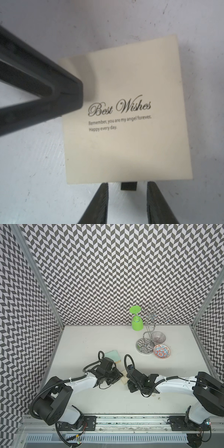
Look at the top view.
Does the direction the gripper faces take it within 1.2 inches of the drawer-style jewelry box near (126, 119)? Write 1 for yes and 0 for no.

0

